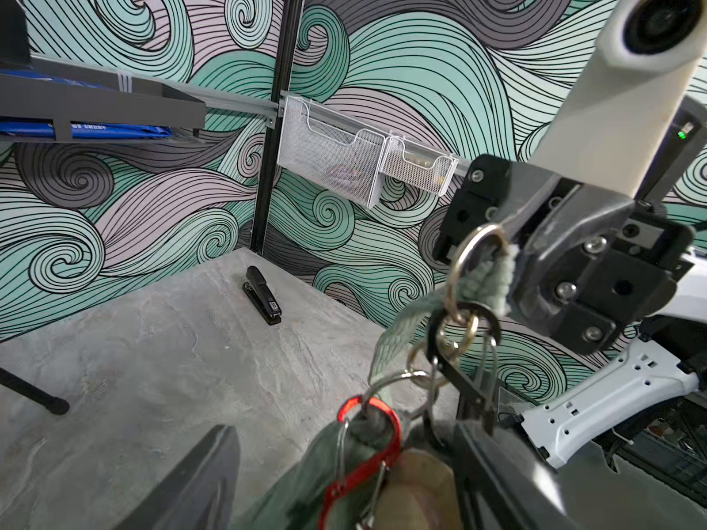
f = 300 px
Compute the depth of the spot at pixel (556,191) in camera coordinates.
12.6 cm
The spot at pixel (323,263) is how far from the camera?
89.1 cm
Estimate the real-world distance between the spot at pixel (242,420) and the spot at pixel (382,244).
50.2 cm
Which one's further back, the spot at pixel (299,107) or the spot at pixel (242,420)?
the spot at pixel (299,107)
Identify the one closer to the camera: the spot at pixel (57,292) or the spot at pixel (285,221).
the spot at pixel (57,292)
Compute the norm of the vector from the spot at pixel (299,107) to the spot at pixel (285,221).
31.5 cm
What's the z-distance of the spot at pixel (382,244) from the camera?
79.4 cm
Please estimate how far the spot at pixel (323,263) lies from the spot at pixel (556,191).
78.5 cm
